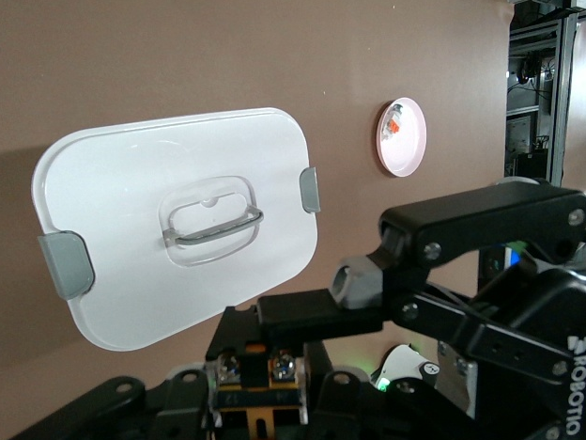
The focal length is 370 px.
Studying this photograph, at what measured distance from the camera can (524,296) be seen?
124 mm

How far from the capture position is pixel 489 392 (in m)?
0.124

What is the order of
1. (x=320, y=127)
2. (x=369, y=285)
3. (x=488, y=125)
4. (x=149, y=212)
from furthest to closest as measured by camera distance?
(x=488, y=125) > (x=320, y=127) > (x=149, y=212) > (x=369, y=285)

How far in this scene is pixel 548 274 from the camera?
124mm

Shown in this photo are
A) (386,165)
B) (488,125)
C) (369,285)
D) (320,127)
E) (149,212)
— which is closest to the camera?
(369,285)

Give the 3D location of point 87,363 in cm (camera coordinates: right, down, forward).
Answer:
(-28.8, 20.1, 50.6)

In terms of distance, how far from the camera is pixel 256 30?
0.604 metres

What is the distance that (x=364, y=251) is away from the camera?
85.5 centimetres

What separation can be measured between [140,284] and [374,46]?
686mm

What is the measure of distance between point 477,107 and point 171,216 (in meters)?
1.056

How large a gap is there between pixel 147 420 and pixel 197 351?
21.64 inches

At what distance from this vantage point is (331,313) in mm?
118

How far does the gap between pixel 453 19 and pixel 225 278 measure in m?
0.945

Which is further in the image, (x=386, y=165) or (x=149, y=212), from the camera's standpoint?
(x=386, y=165)

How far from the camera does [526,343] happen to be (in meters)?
0.116

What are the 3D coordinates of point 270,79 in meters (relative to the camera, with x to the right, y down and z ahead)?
(-0.038, -0.244, 0.634)

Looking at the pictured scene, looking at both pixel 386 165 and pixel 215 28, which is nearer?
pixel 215 28

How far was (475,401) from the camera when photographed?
0.125 metres

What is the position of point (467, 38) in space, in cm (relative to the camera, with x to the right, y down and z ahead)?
(49.2, -51.4, 102.4)

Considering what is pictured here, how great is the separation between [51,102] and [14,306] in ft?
0.832

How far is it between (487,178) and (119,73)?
1.153 metres

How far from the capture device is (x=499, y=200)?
0.120m

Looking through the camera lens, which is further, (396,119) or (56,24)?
(396,119)
